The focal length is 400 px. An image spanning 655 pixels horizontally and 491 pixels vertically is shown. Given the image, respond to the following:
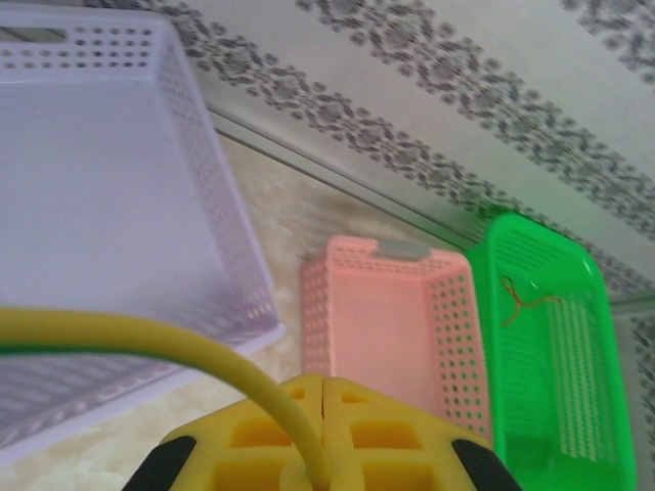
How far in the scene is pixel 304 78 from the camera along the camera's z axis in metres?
0.443

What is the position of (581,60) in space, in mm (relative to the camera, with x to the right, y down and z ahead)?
(241, -174, 367)

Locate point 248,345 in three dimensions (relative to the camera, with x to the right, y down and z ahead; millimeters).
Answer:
(-63, 84, 351)

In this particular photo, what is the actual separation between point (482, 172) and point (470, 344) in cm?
22.4

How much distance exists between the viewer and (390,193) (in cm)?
60.8

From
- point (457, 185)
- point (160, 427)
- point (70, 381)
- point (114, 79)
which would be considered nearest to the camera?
point (70, 381)

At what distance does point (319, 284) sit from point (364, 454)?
36.6 centimetres

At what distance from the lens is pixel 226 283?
0.435 metres

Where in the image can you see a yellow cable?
(123, 332)

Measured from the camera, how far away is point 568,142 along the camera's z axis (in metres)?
0.459

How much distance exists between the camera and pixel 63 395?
338 millimetres

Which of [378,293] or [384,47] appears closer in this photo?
[384,47]

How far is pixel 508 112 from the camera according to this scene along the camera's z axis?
0.434 m

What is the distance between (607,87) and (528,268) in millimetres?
346

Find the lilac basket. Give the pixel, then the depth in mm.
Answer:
(92, 205), 390 mm

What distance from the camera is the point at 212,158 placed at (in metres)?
0.393

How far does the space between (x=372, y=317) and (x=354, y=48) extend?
1.019 ft

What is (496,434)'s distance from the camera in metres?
0.438

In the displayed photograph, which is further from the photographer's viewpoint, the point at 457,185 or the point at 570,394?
the point at 570,394
